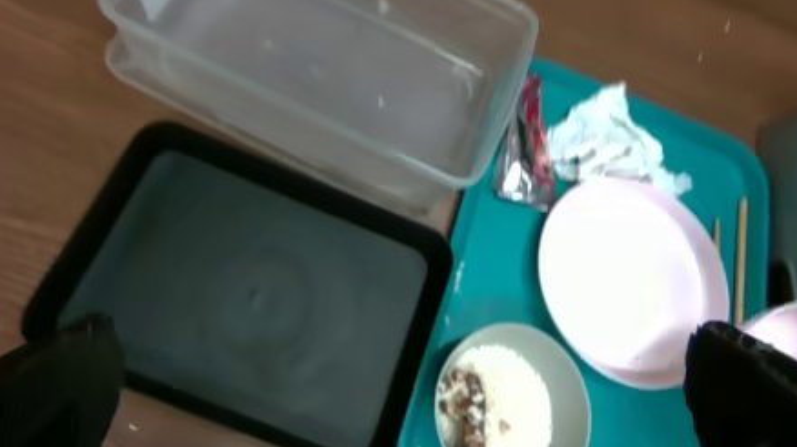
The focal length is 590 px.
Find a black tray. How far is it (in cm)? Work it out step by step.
Pixel: (266, 282)
Opposite edges: (81, 225), (417, 364)
Apparent size = √((417 − 81)² + (364 − 225)²) = 364 px
True size ≈ 28.1 cm
Distance = focal length × true size / apparent size = 590 × 28.1 / 364 = 45.5 cm
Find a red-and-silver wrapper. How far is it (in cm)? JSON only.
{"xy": [524, 178], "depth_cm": 54.7}
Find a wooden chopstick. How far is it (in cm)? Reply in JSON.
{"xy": [743, 206], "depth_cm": 60.2}
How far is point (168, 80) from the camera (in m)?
0.499
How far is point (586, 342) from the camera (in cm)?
50.6
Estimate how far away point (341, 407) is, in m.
0.444
